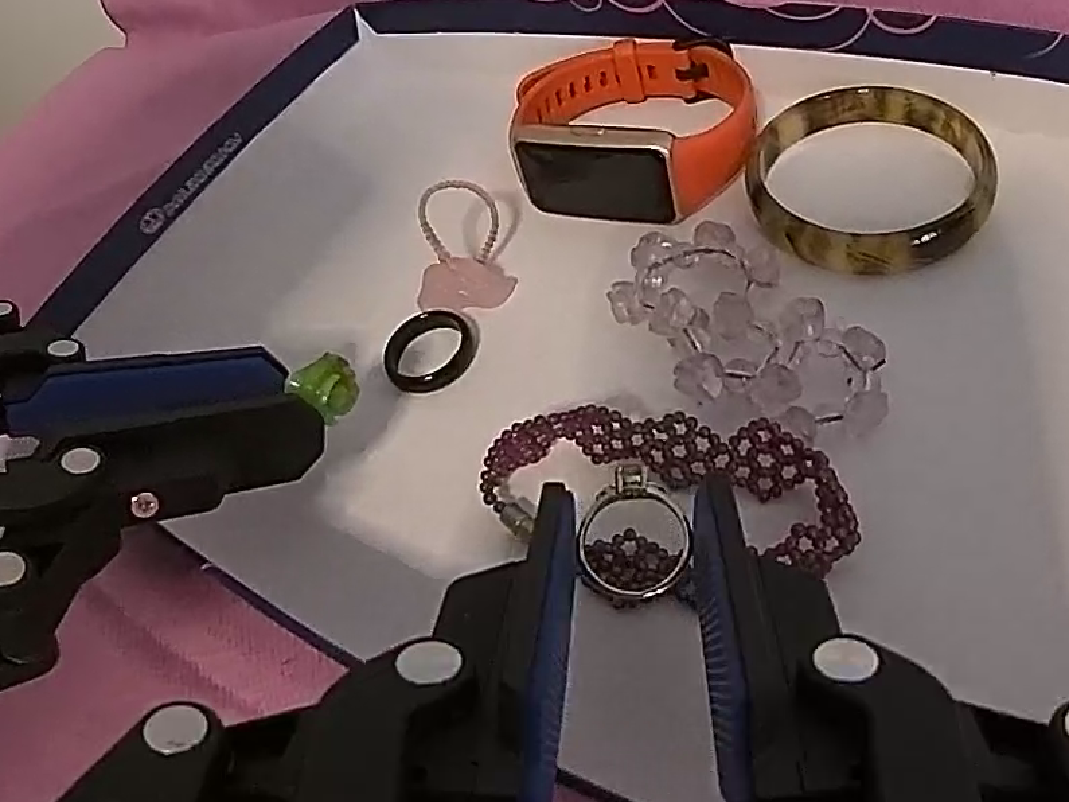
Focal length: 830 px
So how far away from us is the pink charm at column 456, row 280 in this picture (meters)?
around 0.199 m
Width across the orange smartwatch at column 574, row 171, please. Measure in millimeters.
around 60 mm
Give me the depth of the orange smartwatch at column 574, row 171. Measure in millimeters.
around 200 mm
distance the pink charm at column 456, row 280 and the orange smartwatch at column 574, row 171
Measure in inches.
around 1.5 in
